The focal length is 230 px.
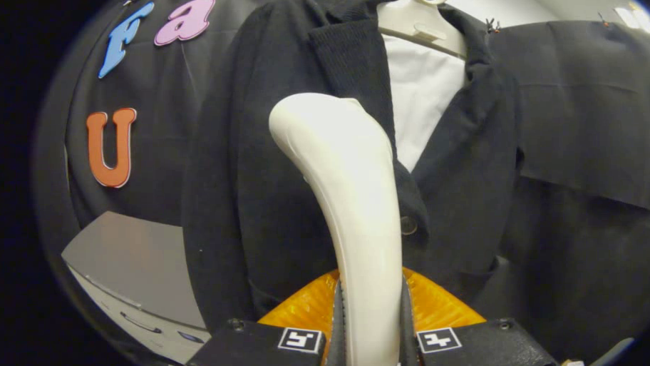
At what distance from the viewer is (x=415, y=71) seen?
0.20m

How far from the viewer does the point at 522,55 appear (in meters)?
0.46

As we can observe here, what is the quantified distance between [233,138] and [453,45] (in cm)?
28.8

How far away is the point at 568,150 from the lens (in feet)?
1.15

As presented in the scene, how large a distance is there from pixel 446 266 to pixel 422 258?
38 millimetres

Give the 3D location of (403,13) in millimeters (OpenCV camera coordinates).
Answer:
(80, -245, 196)

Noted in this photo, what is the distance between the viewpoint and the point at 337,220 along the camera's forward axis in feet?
0.37

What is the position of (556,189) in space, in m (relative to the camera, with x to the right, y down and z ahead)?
(0.672, 0.028, 0.417)

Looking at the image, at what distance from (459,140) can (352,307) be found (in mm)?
201

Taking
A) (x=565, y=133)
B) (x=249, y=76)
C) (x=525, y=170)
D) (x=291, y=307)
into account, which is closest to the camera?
(x=291, y=307)

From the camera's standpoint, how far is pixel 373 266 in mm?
104

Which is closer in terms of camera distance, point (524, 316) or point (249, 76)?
point (249, 76)

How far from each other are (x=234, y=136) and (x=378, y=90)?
128 millimetres

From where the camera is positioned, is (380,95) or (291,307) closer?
(291,307)

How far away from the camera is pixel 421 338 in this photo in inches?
2.27

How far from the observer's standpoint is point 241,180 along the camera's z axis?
0.18 metres

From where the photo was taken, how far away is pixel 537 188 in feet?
1.63
